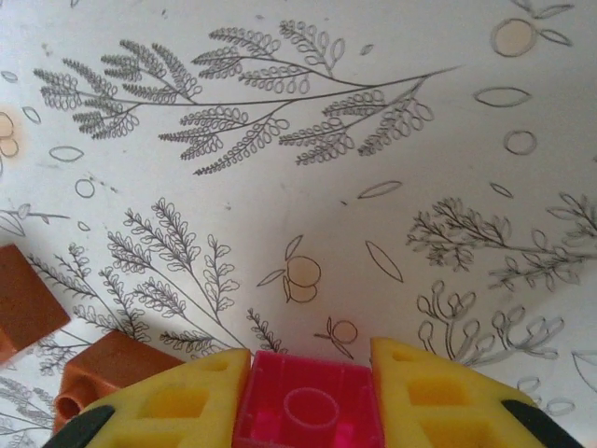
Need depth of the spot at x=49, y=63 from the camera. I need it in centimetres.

around 10.1 cm

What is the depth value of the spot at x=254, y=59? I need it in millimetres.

around 90 mm

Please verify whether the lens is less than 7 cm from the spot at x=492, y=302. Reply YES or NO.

NO

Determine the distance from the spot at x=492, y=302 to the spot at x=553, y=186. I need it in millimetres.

around 31 mm

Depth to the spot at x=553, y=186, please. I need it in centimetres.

around 8.2 cm

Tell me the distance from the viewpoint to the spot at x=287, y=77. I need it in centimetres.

around 8.9 cm

